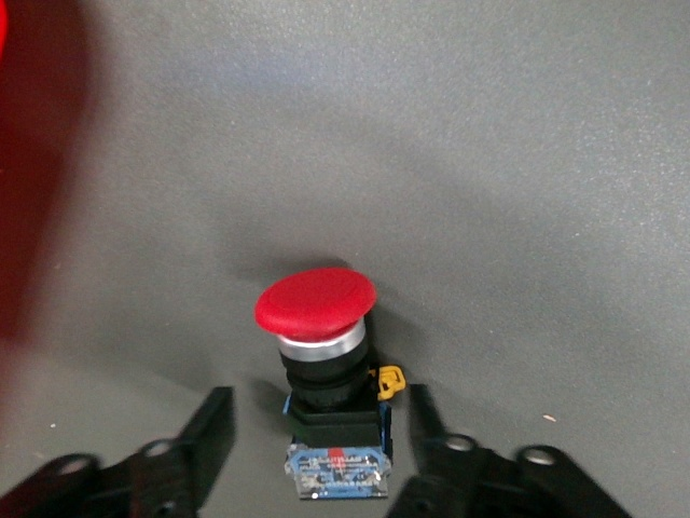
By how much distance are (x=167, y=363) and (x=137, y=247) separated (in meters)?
0.049

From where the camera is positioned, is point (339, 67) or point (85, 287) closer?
point (339, 67)

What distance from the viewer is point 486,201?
13.6 centimetres

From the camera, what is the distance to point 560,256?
0.455ft

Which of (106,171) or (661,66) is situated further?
(106,171)

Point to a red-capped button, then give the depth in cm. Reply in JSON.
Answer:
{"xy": [316, 302], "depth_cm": 12.2}

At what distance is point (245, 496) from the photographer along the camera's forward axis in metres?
0.189

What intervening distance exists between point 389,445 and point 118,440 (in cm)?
12.7

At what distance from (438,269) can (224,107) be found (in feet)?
0.292

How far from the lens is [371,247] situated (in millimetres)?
145

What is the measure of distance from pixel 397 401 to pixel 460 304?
0.155 feet

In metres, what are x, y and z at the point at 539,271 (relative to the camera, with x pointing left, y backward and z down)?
(-0.065, -0.141, 0.003)

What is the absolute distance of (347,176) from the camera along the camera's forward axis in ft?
0.452

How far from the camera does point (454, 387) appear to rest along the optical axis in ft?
0.520

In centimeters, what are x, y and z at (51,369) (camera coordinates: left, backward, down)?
(12.8, -17.8, 4.5)

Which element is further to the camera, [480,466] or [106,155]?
[106,155]

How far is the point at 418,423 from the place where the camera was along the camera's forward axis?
132mm

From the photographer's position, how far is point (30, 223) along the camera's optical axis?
0.155 m
